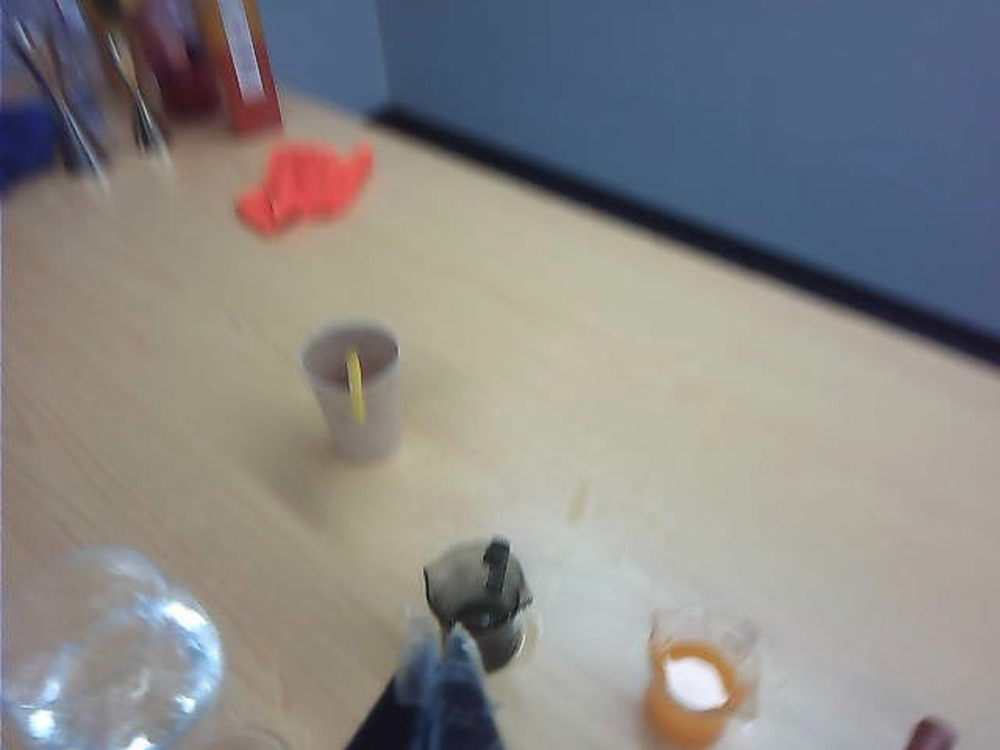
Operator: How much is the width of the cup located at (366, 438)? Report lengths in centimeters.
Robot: I'd put it at 6cm.
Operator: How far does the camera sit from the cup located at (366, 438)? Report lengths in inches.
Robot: Roughly 22in.
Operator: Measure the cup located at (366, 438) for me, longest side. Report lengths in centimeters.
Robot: close to 11cm
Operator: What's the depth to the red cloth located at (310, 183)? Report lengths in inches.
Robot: About 33in from the camera.
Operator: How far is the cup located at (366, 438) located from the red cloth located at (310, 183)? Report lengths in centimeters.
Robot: Roughly 43cm.
